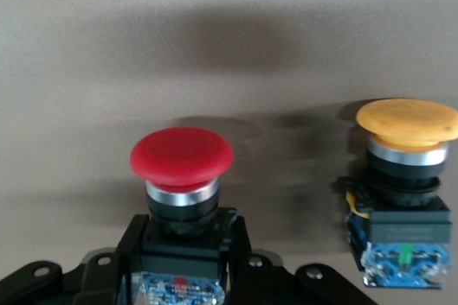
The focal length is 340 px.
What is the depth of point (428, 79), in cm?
14.2
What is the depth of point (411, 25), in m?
0.137
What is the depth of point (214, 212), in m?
0.135
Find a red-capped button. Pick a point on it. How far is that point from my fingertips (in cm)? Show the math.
Where the fingertips would meet: at (190, 236), depth ≈ 16.4 cm
Red-capped button: at (177, 158), depth ≈ 12.3 cm
Forward = object depth − fingertip depth = 12.3 − 16.4 = -4.1 cm
Right of the fingertips ≈ -0.2 cm
Down from the fingertips ≈ -4.4 cm
Distance = √(forward² + right² + down²) = √((-4.1)² + (-0.2)² + (-4.4)²) = 6.0 cm
